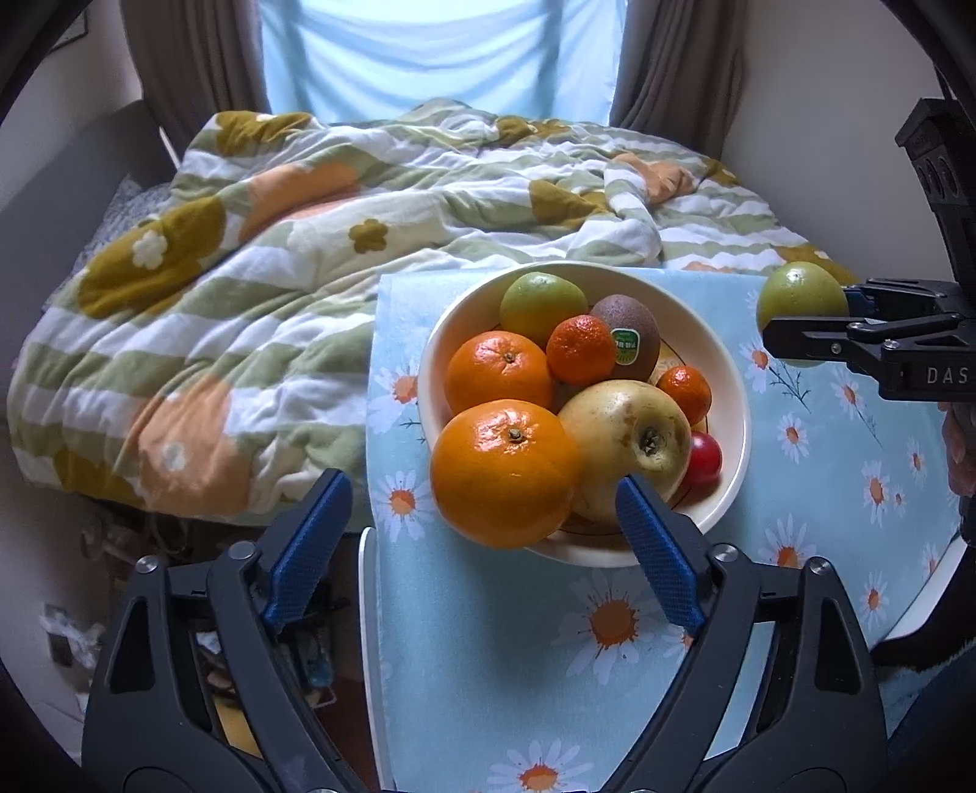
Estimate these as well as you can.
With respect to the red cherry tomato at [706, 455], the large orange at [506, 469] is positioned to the left in the frame.
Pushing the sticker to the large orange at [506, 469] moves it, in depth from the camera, closer
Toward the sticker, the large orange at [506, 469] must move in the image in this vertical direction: up.
